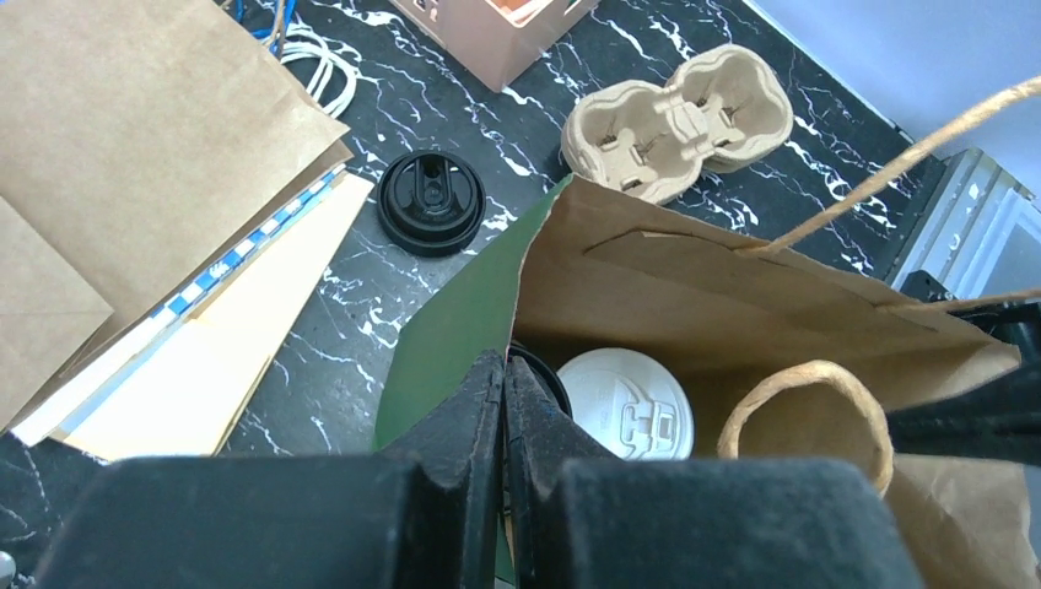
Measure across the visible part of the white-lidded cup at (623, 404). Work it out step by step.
True size ≈ 6.9 cm
Edges: (571, 404), (689, 404)
Size in the image = 689 − 571 = 118 px
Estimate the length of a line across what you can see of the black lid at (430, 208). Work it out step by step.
True size ≈ 8.5 cm
Edges: (430, 151), (430, 255)
Size in the image = 255 − 151 = 104 px
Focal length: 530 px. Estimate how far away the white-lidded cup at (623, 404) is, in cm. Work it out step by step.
Depth = focal length × true size ÷ size in the image = 530 × 6.9 ÷ 118 = 31.0 cm
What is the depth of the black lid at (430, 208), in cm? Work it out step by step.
Depth = focal length × true size ÷ size in the image = 530 × 8.5 ÷ 104 = 43.3 cm
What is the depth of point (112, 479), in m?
0.032
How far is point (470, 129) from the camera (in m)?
0.478
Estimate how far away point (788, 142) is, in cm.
55.6
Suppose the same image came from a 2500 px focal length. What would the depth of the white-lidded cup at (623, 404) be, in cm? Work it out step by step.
Depth = focal length × true size ÷ size in the image = 2500 × 6.9 ÷ 118 = 146.2 cm
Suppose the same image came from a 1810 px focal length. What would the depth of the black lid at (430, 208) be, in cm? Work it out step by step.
Depth = focal length × true size ÷ size in the image = 1810 × 8.5 ÷ 104 = 147.9 cm
